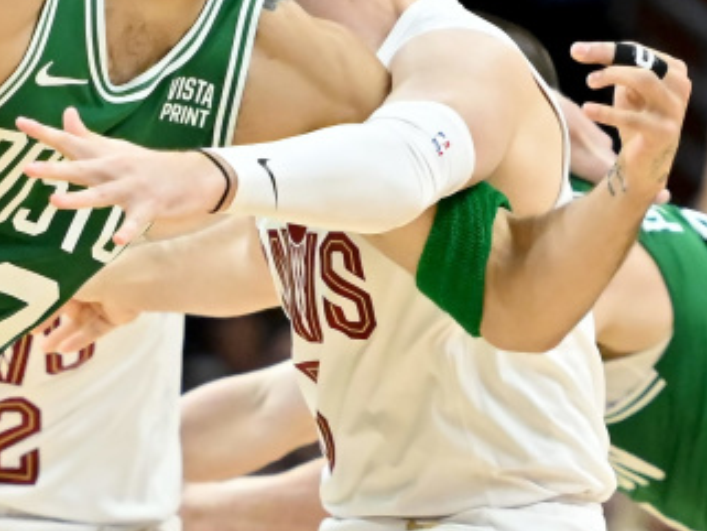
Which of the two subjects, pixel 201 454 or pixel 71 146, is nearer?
pixel 71 146

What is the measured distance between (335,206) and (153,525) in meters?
3.05

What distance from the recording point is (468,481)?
878 centimetres

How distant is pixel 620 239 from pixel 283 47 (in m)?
0.64

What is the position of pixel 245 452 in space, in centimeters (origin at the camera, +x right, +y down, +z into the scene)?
(-21, 36, 1112)

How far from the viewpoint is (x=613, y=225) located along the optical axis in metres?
8.50

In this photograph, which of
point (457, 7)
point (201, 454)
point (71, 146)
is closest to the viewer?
point (71, 146)

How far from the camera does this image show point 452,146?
27.6 feet

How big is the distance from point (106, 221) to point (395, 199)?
0.77 metres

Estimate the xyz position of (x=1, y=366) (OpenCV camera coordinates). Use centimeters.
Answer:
(-65, 19, 1079)

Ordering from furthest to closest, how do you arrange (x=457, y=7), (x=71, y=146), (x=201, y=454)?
(x=201, y=454) → (x=457, y=7) → (x=71, y=146)

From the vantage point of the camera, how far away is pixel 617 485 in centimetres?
1010

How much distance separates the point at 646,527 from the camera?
1628 cm

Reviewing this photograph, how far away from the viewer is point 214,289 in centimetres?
995

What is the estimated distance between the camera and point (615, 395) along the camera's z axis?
9.81 meters

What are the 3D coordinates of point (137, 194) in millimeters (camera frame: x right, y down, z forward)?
(-289, -94, 7768)

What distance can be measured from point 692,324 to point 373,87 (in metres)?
1.08

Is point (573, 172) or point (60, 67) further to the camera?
point (573, 172)

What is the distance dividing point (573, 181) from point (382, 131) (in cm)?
216

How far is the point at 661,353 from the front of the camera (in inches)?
382

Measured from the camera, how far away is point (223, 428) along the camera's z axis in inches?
437

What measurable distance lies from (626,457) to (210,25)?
5.19 ft

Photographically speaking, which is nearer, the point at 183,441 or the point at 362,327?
the point at 362,327
